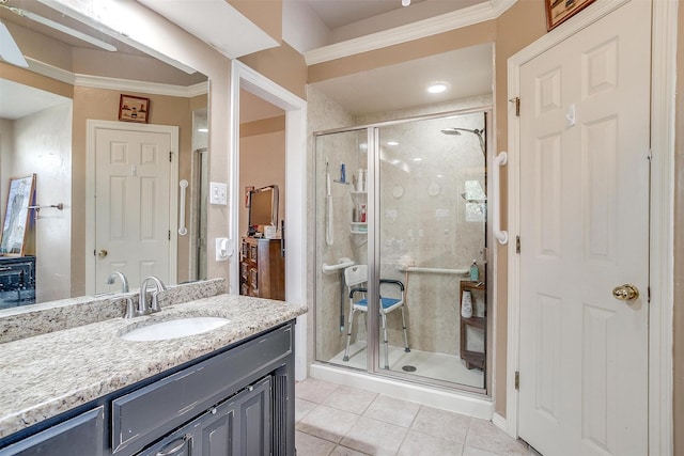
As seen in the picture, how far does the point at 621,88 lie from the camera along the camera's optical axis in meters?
1.37

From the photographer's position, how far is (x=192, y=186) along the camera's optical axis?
5.42ft

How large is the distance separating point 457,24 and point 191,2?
63.9 inches

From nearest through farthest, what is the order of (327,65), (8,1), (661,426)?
(8,1) → (661,426) → (327,65)

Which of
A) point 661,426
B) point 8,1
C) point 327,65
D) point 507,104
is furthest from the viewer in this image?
point 327,65

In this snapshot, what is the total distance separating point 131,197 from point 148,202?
7cm

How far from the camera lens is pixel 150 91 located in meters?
1.47

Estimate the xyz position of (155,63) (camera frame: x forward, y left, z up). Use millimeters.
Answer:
(1489, 849, 749)

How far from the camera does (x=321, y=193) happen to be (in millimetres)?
2836

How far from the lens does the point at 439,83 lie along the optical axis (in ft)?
8.70

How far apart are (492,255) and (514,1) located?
4.97ft

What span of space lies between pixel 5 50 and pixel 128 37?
0.46 m

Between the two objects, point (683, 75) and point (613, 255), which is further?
point (613, 255)

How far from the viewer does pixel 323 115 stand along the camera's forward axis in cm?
288

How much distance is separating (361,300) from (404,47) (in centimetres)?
198

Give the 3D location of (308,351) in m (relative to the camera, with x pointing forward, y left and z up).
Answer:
(2.70, 0.28, -1.02)

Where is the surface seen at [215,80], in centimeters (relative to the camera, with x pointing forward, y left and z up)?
(177, 69, 80)

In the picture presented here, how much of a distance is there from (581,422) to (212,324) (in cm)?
178

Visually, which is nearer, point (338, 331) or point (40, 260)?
point (40, 260)

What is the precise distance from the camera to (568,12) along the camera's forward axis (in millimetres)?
1562

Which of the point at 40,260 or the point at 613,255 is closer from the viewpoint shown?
the point at 40,260

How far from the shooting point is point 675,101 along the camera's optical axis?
1.20 meters

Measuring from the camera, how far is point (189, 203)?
5.37ft
